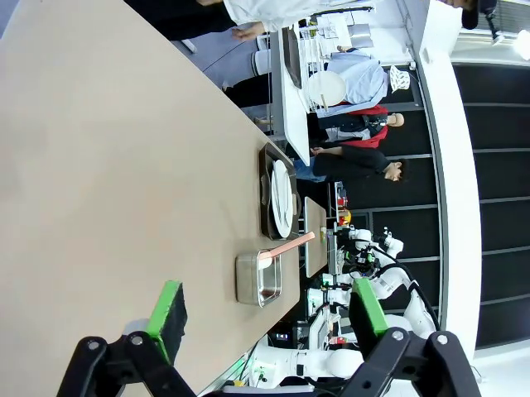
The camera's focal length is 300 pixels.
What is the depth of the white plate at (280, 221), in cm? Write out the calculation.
True size ≈ 24.8 cm
Opposite edges: (279, 160), (284, 237)
Size in pixels = √((284 − 279)² + (237 − 160)²) = 77 px
Depth = focal length × true size ÷ size in pixels = 300 × 24.8 ÷ 77 = 96.6 cm
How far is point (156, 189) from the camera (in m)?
0.404
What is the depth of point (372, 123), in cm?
277.8
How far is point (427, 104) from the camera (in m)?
4.294
